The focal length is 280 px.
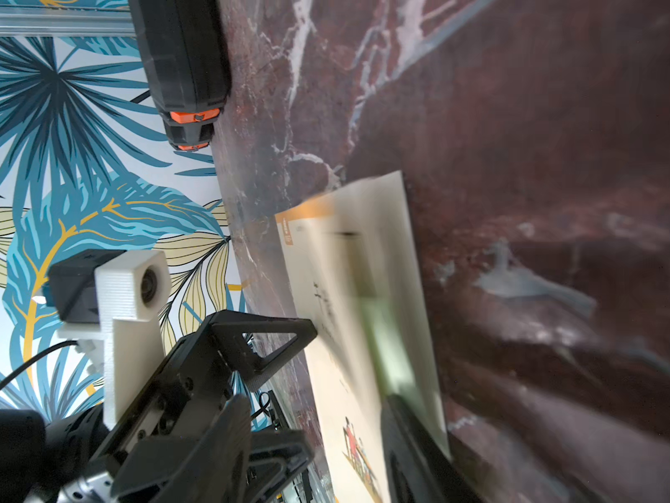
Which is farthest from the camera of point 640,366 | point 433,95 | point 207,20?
point 207,20

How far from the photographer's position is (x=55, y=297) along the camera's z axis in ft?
0.426

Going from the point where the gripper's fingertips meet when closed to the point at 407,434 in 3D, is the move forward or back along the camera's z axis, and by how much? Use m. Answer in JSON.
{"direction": "back", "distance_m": 0.020}

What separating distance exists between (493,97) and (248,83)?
226mm

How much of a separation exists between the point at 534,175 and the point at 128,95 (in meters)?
0.779

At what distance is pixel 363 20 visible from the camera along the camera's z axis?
0.097 m

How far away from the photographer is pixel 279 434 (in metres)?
0.130

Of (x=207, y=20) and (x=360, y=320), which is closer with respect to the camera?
(x=360, y=320)

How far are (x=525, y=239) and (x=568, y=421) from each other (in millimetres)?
41

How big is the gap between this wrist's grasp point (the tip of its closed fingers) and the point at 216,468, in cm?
3.8

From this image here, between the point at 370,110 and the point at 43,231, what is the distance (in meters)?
0.751

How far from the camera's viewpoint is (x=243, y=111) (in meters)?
0.273

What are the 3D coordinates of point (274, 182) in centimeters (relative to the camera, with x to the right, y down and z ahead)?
(-5.2, -5.5, 23.4)

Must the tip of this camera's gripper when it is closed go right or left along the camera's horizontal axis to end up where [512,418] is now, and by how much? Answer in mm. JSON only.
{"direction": "right", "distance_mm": 56}

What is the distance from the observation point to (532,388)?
7.7cm

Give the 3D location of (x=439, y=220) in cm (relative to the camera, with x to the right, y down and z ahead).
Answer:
(3.2, -0.9, 9.0)

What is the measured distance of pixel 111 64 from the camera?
56.1 cm

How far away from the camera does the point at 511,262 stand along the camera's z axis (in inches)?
2.88

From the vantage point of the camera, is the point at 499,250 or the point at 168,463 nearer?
the point at 499,250

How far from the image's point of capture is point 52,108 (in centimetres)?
52.4

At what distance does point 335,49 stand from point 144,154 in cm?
66.7

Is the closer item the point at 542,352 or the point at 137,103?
the point at 542,352

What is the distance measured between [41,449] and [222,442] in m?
0.170

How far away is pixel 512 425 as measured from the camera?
85 mm

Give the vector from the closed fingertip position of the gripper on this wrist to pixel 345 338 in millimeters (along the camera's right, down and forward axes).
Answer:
(12, -1, 75)

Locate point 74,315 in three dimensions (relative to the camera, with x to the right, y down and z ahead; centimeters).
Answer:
(-13.3, 3.0, 13.4)

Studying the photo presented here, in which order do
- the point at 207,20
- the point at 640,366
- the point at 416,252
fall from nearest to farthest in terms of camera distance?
the point at 640,366 → the point at 416,252 → the point at 207,20
